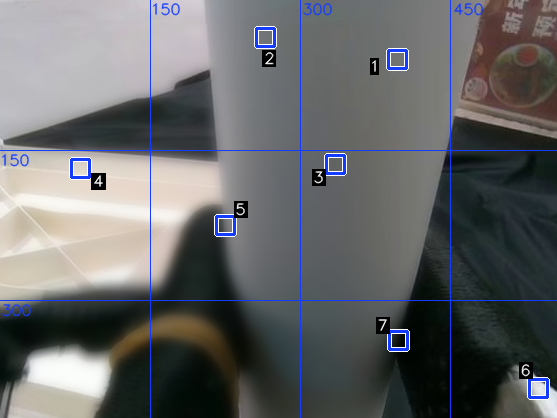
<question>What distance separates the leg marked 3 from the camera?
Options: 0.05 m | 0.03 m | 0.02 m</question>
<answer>0.05 m</answer>
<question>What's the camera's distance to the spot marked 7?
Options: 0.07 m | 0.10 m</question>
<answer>0.07 m</answer>
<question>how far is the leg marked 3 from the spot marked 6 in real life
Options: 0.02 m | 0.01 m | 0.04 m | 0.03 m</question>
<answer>0.04 m</answer>
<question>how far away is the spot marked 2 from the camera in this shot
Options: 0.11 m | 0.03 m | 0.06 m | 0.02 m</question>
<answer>0.06 m</answer>
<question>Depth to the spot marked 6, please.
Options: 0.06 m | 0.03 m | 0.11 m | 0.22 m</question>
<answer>0.06 m</answer>
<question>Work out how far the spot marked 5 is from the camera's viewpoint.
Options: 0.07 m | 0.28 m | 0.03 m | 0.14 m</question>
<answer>0.07 m</answer>
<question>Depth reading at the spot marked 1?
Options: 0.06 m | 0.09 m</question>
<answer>0.06 m</answer>
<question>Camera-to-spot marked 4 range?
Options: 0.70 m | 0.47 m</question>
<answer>0.47 m</answer>
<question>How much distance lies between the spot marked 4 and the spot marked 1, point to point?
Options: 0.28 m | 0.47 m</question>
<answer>0.47 m</answer>
